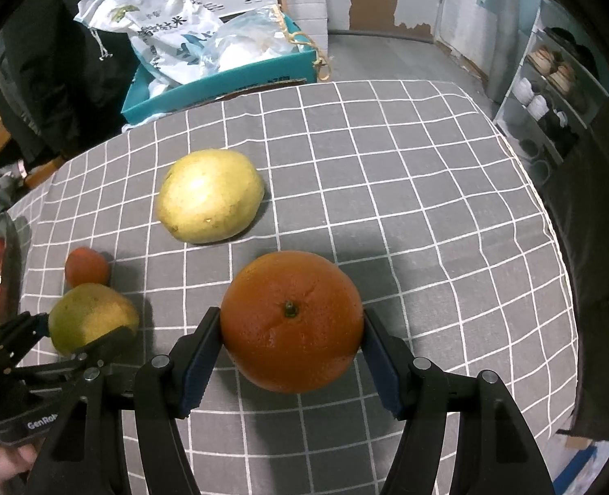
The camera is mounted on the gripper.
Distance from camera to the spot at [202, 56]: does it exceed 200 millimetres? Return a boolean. true
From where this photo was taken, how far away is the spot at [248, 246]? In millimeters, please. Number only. 194
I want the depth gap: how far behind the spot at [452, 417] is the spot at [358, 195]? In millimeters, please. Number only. 77
